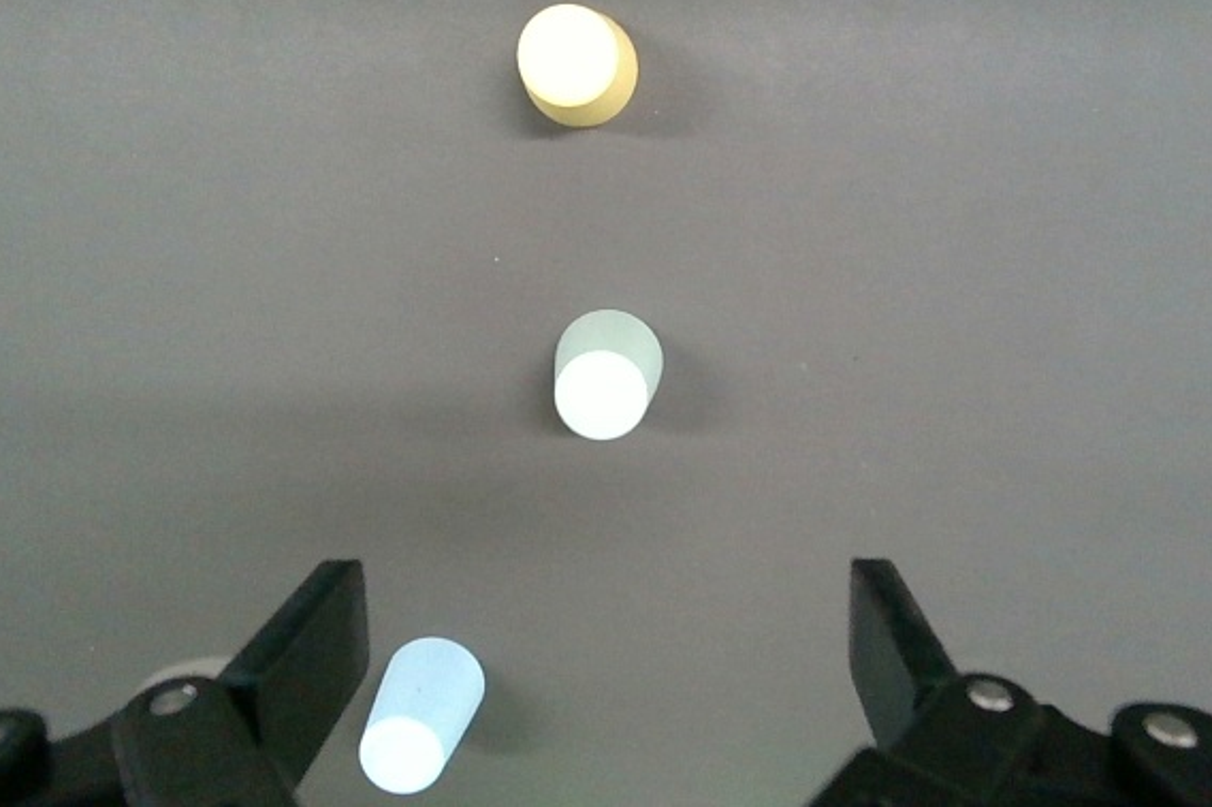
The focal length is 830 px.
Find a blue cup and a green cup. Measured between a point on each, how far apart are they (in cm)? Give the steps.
Blue cup: pixel (421, 714), depth ≈ 54.6 cm
Green cup: pixel (604, 372), depth ≈ 50.4 cm
Difference in the image plane ≈ 26.3 cm
Depth difference = 54.6 − 50.4 = 4.2 cm
Total distance = √(difference in the image plane² + depth difference²) = √(26.3² + 4.2²) = 26.6 cm
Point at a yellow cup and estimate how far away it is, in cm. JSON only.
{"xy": [575, 65], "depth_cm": 46.2}
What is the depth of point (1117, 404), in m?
0.583
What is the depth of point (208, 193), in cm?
56.8
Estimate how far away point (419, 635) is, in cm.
62.1
